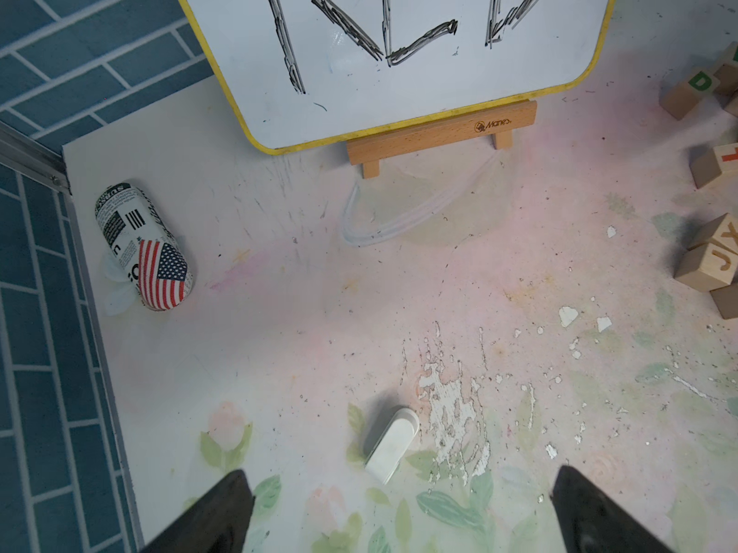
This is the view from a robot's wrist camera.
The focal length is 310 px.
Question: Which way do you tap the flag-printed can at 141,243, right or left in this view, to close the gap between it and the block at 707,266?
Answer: right

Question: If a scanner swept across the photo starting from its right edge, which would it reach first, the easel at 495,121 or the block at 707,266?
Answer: the block

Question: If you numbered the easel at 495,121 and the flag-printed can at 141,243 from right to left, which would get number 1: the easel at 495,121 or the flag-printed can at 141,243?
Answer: the easel

